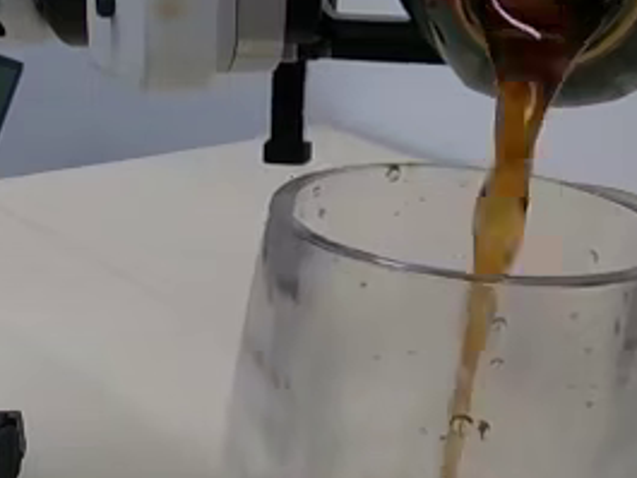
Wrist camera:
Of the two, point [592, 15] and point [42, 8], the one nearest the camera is point [592, 15].
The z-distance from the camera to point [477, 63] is 16.1 centimetres.
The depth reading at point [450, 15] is 16.1 centimetres.
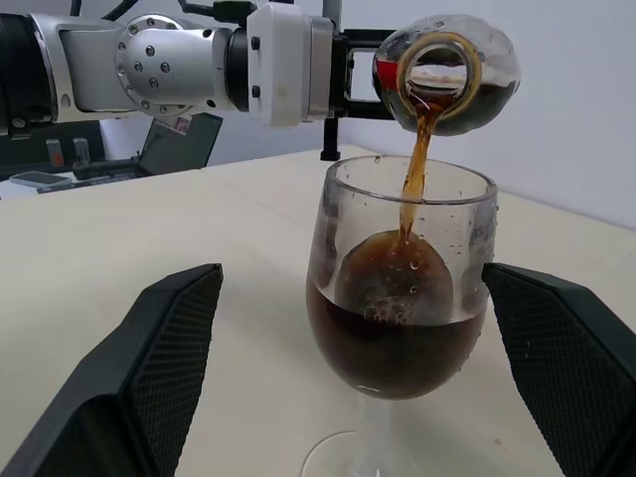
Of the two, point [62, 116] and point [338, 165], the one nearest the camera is point [338, 165].
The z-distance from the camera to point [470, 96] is 13.8 centimetres.
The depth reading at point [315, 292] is 15.2 centimetres.
